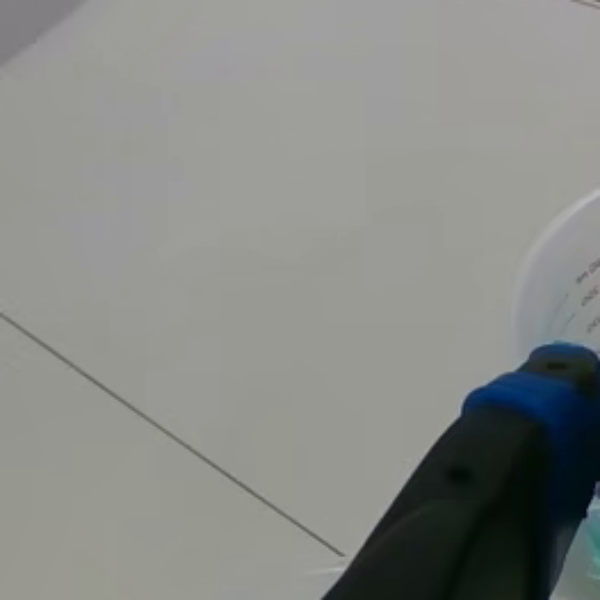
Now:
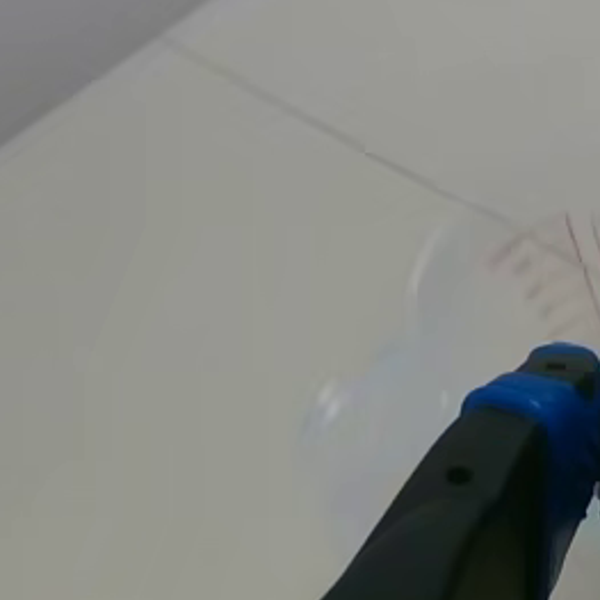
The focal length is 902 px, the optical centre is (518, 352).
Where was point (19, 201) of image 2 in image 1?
out of view
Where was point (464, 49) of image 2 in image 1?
[215, 234]
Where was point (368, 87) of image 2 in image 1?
[94, 290]
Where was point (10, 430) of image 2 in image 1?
out of view
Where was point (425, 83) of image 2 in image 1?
[166, 285]
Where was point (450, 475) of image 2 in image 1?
on the gripper
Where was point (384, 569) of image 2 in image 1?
on the gripper
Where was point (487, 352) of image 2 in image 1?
out of view
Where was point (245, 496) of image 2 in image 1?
out of view
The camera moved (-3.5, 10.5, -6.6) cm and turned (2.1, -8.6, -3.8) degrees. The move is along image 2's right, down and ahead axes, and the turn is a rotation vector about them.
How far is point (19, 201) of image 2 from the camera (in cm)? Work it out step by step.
Match in image 1: out of view, so can't triangulate
Estimated depth ≈ 43.4 cm
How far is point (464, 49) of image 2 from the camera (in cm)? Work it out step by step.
Match in image 1: (215, 234)
Lens distortion: small
Without the rotation = (215, 234) rotated by (-2.1, 8.6, 3.8) degrees = (367, 257)
Parallax in y = 257 - 49 = 208 px
Pixels from centre = 257 - 352 = -95 px
Depth = (focal length * move down - pixels from centre * move ahead) / parallax = (902 * 10.5 - (-95) * (-6.6)) / 208 = (9471 - 627) / 208 = 8844 / 208 = 42.5 cm
